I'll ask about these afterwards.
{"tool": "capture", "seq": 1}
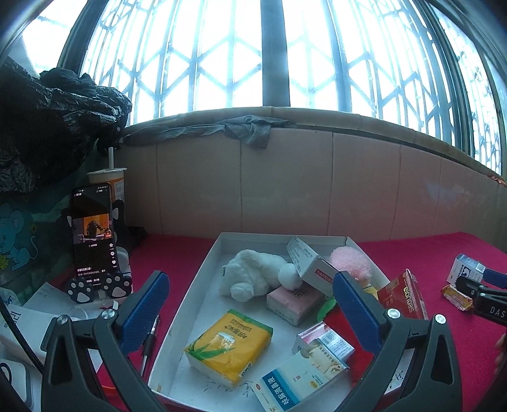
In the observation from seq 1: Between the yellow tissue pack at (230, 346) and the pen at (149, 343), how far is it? Approximately 0.092 m.
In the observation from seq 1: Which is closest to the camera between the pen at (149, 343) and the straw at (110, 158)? The pen.
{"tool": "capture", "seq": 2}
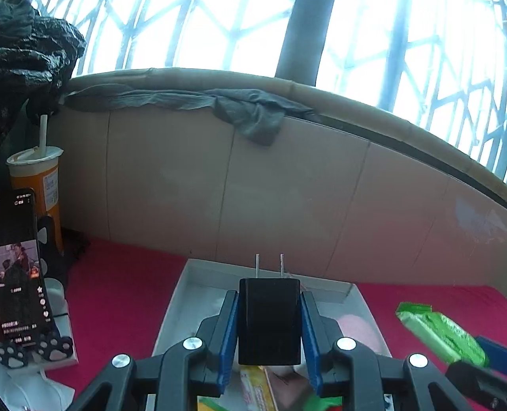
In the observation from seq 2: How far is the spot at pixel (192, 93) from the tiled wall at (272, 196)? Approximately 0.188 m.
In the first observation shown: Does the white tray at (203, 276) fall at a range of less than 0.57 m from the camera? Yes.
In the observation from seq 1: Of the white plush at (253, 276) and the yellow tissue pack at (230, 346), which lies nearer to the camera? The yellow tissue pack.
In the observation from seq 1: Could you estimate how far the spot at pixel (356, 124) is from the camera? Approximately 0.372 m.
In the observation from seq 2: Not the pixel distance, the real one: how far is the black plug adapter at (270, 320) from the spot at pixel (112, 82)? Approximately 0.381 m.
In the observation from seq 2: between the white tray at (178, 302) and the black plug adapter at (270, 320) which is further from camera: The white tray.
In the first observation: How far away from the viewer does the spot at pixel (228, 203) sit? Approximately 0.411 m.
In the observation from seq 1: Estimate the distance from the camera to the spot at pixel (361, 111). Approximately 0.530 m.
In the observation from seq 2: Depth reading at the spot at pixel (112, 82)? Approximately 0.290 m.
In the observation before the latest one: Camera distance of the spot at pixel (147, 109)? Approximately 0.565 m.
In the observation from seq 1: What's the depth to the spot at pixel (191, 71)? Approximately 0.514 m.
